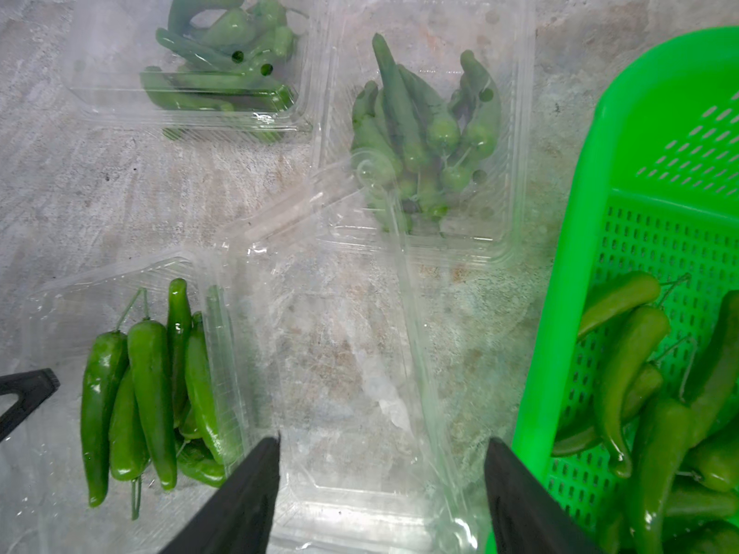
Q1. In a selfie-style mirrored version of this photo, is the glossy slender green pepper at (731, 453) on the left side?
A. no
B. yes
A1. B

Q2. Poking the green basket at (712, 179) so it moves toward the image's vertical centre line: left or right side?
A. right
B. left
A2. A

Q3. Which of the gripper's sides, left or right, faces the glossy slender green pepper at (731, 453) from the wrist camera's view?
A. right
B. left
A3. A

